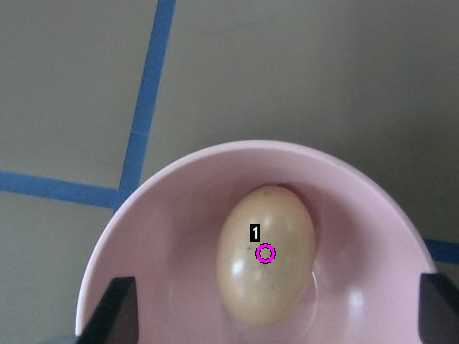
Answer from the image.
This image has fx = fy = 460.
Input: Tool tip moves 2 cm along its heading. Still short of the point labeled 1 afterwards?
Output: yes
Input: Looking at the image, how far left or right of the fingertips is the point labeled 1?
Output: 0.1 cm left or so.
